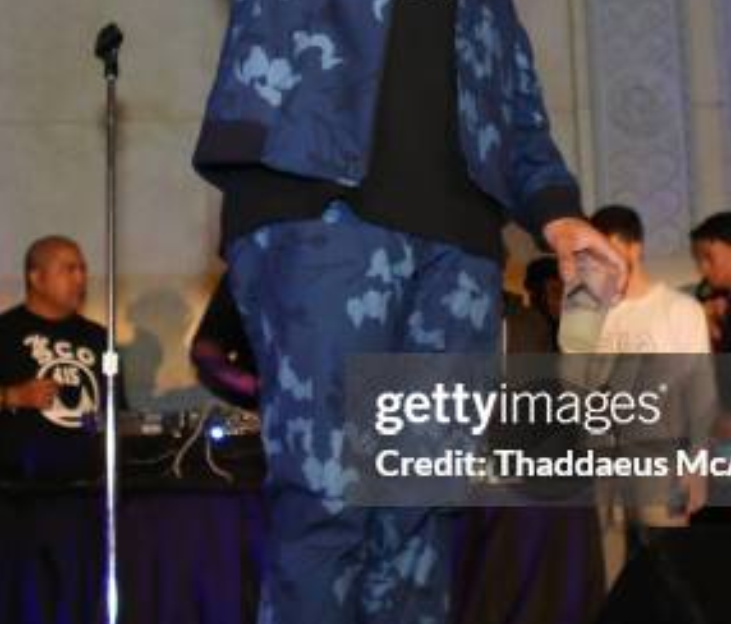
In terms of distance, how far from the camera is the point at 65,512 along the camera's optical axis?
15.0 feet

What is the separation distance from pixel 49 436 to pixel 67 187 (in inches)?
60.5

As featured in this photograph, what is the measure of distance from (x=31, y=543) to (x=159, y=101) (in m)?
2.20

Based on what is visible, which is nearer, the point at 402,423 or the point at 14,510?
the point at 402,423

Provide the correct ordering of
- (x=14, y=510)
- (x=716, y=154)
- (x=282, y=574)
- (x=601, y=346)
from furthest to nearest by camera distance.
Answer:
(x=716, y=154)
(x=601, y=346)
(x=14, y=510)
(x=282, y=574)

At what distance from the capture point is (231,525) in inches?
183

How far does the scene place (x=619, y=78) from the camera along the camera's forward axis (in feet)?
21.1

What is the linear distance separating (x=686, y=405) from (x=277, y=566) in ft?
10.2

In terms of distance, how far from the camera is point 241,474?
15.6 feet

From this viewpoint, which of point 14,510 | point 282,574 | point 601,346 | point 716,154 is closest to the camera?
point 282,574

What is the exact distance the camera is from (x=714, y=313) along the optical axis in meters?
5.84

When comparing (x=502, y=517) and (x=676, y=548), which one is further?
(x=502, y=517)

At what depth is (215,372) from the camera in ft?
17.1

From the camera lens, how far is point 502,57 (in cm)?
288

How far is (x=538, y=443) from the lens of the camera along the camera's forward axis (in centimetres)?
513

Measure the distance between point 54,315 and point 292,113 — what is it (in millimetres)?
2988

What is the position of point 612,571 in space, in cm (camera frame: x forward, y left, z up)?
(520, -69, -73)

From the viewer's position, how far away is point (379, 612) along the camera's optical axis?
266 cm

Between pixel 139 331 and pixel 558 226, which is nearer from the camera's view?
pixel 558 226

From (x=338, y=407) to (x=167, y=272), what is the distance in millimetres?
3733

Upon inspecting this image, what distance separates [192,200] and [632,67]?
1.62 metres

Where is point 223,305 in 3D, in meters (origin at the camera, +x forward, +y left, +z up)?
(5.25, 0.41, 0.02)

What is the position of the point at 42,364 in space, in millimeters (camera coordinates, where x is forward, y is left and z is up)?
(5286, 954, -157)
